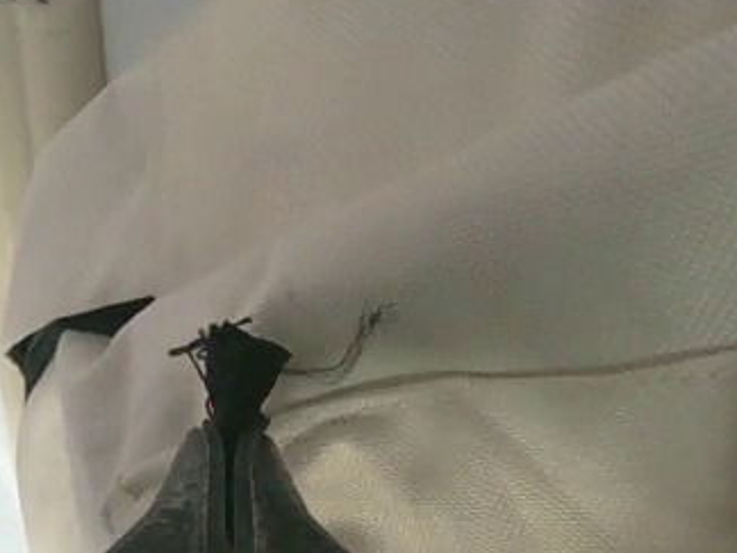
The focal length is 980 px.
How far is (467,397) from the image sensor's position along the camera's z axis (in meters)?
0.148

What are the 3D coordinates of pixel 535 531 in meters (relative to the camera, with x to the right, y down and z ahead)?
(0.024, 0.037, 0.145)

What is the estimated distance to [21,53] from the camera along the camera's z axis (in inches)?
10.56

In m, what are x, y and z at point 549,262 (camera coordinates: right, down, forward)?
(0.023, -0.002, 0.130)

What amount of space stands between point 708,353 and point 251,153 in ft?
0.329

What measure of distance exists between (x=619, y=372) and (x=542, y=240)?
2.0 cm

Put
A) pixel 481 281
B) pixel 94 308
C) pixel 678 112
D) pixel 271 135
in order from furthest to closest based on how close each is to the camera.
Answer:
pixel 94 308 → pixel 271 135 → pixel 481 281 → pixel 678 112

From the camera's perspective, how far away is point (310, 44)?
7.00 inches

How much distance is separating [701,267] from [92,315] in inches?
6.07

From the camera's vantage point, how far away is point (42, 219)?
249 millimetres

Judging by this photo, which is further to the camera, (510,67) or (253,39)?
(253,39)

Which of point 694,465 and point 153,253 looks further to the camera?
point 153,253

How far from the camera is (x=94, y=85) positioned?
0.275m

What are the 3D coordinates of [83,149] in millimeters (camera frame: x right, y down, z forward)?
(-71, -32, 239)

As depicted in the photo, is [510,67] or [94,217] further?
[94,217]

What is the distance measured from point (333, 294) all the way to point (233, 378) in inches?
0.99

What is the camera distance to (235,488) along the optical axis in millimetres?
115

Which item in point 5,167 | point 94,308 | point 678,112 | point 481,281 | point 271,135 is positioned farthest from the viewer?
point 5,167

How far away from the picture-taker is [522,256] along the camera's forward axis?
0.132 m

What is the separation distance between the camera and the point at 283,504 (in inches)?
4.25

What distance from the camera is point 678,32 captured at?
0.125m

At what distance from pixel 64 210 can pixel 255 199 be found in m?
0.075
